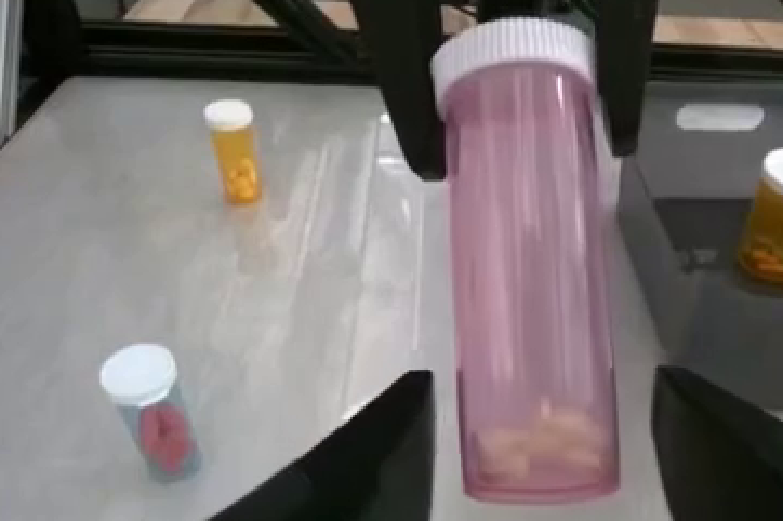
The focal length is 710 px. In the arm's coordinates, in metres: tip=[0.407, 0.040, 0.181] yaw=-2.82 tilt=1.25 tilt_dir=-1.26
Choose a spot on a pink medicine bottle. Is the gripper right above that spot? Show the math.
Pink medicine bottle: pixel (511, 70)
Going straight down, the gripper lands at: (560, 406)
Gap right in the image ≈ -0.009 m
Gap up in the image ≈ 0.016 m
Image right, in the arm's axes = (cos(yaw), sin(yaw)) = (cos(-2.82), sin(-2.82)) = (-0.949, -0.316)
Image up, in the arm's axes = (-sin(yaw), cos(yaw)) = (0.316, -0.949)
Move = gap right × image right + gap up × image up = -0.009 × (-0.949, -0.316) + 0.016 × (0.316, -0.949) = (0.014, -0.012) m
New position = tip + move = (0.407, 0.040) + (0.014, -0.012) = (0.421, 0.028) m
Distance to move = √(0.014² + (-0.012)²) = 0.018 m
Lined up (within 0.02 m)? 0.018 < 0.02, so yes
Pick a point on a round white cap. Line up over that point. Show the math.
Round white cap: pixel (137, 368)
Going straight down, the gripper lands at: (560, 406)
Gap right in the image ≈ -0.139 m
Gap up in the image ≈ 0.113 m
Image right, in the arm's axes = (cos(yaw), sin(yaw)) = (cos(-2.82), sin(-2.82)) = (-0.949, -0.316)
Image up, in the arm's axes = (-sin(yaw), cos(yaw)) = (0.316, -0.949)
Move = gap right × image right + gap up × image up = -0.139 × (-0.949, -0.316) + 0.113 × (0.316, -0.949) = (0.168, -0.063) m
New position = tip + move = (0.407, 0.040) + (0.168, -0.063) = (0.575, -0.023) m
Distance to move = √(0.168² + (-0.063)²) = 0.179 m
Lined up already (within 0.02 m)? 0.179 ≥ 0.02, so no
